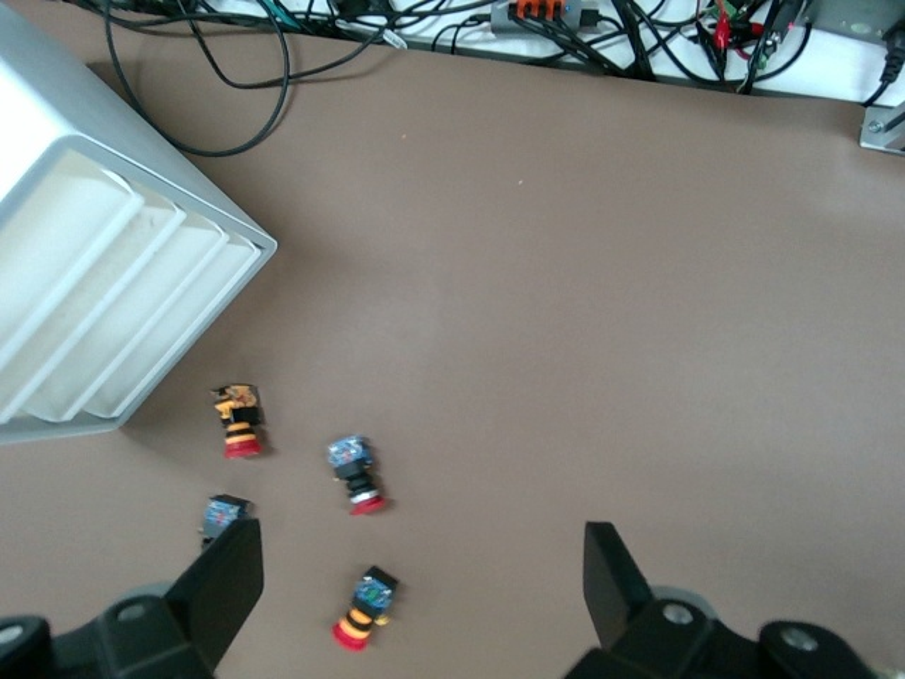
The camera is 572 mm above the tabletop.
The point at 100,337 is 121 mm above the tabletop.
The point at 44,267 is 232 mm above the tabletop.
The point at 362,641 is 25 mm above the tabletop.
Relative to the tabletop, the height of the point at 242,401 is 18 mm.
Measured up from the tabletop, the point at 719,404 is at 0 mm.
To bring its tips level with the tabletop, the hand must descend 407 mm.
